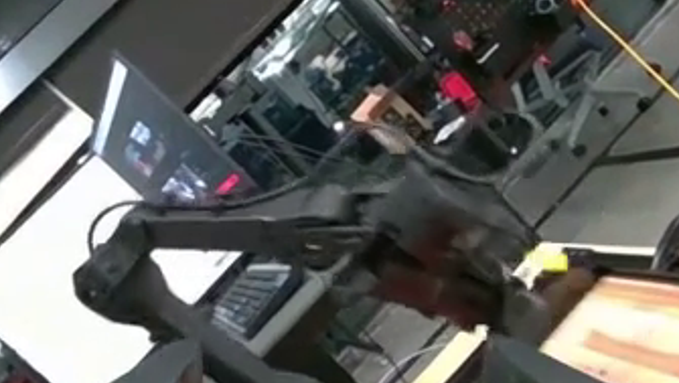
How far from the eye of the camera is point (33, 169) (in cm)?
315.5

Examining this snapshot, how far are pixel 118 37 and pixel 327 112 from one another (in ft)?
3.629

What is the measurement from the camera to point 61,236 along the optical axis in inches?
118.38

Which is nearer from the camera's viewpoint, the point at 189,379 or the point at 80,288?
the point at 189,379

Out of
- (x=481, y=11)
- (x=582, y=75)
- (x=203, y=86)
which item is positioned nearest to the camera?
(x=481, y=11)

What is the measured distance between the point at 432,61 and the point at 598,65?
4.591 ft

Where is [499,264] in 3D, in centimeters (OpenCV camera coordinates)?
(13.6, 6.4, 57.2)

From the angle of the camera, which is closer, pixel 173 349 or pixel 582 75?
pixel 173 349

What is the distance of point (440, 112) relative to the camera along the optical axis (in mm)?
2817

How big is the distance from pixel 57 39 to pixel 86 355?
60.81 inches

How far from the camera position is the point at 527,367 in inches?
3.59

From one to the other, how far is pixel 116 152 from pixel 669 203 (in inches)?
86.02

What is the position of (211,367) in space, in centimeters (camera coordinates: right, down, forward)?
(-13.5, 18.6, 67.0)

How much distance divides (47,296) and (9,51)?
3.960 feet

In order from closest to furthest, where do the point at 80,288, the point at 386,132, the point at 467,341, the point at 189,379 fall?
the point at 189,379, the point at 80,288, the point at 467,341, the point at 386,132

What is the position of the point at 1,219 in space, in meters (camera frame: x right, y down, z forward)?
(-1.675, 0.137, 3.118)

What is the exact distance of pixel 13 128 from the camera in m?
3.169

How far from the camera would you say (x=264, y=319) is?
1.125 m

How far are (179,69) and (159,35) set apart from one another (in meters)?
0.194

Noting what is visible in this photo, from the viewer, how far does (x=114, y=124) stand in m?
1.336

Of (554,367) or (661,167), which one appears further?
(661,167)

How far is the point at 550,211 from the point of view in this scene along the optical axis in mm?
3484

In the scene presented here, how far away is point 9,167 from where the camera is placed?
316.2 cm
